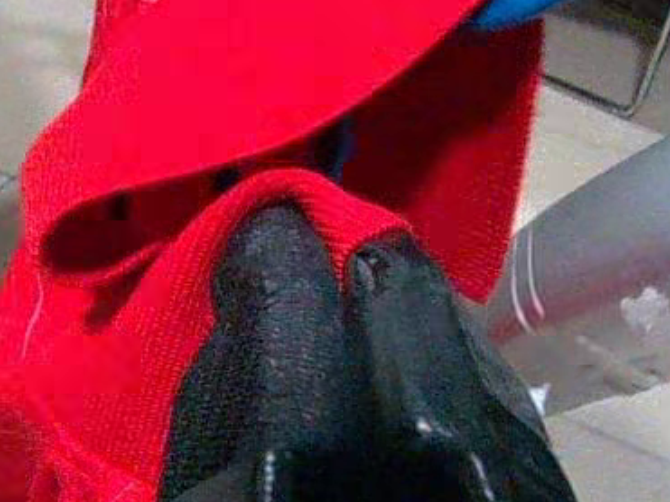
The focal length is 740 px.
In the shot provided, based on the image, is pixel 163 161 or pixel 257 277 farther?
pixel 163 161

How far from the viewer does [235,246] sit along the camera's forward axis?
0.081 metres

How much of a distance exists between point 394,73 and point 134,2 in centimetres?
13.1

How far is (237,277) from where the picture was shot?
76 mm

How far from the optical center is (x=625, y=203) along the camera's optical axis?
34.4 centimetres

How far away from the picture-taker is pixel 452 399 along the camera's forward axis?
2.48 inches

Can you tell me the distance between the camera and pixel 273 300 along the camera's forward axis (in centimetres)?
6.9

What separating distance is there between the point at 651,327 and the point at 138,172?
0.980 ft

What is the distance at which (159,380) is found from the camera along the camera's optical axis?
97mm

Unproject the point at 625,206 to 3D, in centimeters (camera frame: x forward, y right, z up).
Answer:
(34.3, 13.1, 2.0)

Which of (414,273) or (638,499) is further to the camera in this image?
(638,499)

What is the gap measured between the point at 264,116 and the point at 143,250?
2.8 centimetres

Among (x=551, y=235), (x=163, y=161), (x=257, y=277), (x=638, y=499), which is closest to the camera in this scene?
(x=257, y=277)

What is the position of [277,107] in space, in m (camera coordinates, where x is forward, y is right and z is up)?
(0.096, -0.008, 0.019)

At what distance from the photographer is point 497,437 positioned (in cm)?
6.3

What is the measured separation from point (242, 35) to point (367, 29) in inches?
0.91

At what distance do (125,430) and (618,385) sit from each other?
33.5 centimetres

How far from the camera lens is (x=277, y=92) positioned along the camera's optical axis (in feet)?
0.319

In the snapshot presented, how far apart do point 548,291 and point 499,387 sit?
1.012ft

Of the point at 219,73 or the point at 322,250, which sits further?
the point at 219,73

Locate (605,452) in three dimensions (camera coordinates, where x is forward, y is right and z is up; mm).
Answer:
(942, 328, -245)

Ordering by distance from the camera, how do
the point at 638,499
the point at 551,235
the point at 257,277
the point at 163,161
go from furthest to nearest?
the point at 638,499 → the point at 551,235 → the point at 163,161 → the point at 257,277

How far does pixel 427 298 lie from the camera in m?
0.072
